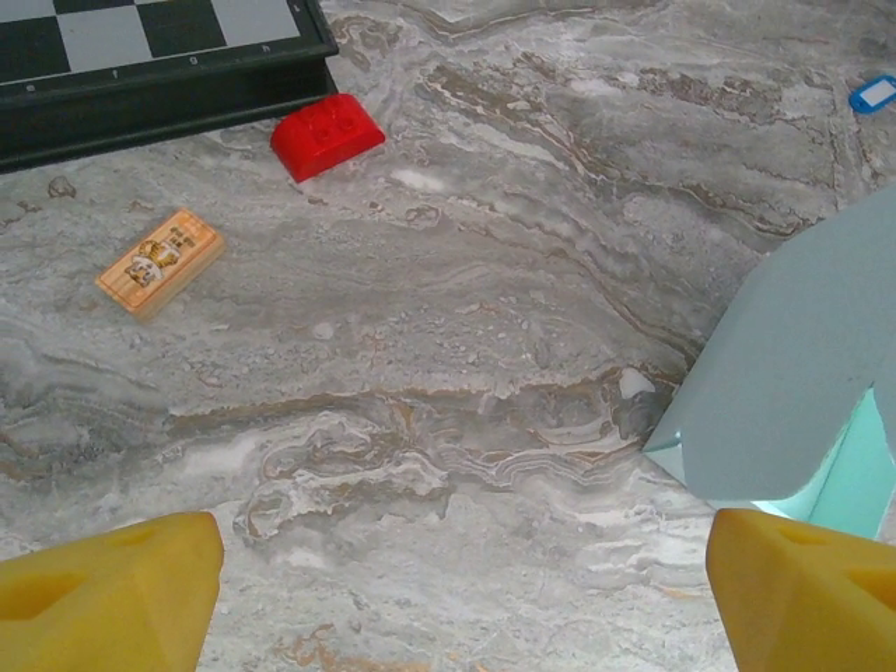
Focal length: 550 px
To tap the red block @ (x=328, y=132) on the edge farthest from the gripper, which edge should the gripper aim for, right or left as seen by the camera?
left
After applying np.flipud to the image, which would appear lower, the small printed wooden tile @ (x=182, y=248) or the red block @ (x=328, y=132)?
the red block
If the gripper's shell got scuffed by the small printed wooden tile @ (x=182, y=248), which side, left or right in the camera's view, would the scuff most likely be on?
left
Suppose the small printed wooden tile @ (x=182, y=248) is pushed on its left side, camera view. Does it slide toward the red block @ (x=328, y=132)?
yes
